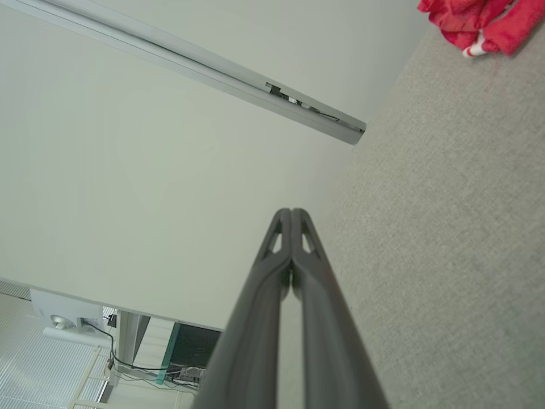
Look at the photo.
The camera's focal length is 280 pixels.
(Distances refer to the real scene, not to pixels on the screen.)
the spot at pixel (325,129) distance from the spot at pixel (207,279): 70.1 cm
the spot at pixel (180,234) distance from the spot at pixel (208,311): 43.5 cm
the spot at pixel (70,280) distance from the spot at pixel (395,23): 131.6 cm
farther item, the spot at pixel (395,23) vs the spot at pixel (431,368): The spot at pixel (395,23)
